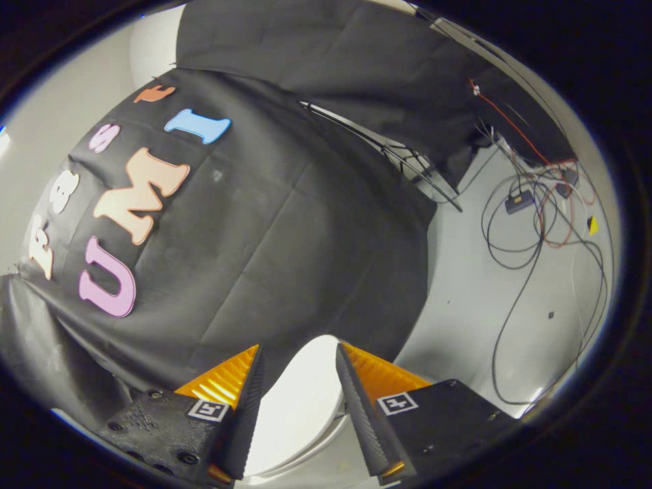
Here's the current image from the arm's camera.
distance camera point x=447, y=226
The depth is 731 mm.
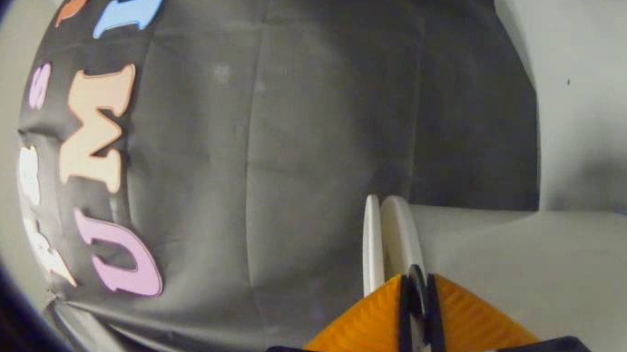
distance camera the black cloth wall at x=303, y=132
The depth is 511 mm.
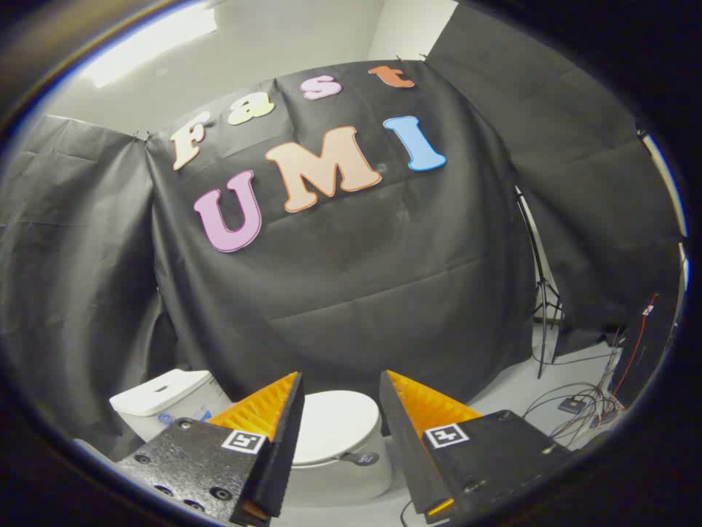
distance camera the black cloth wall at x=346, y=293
The depth is 689 mm.
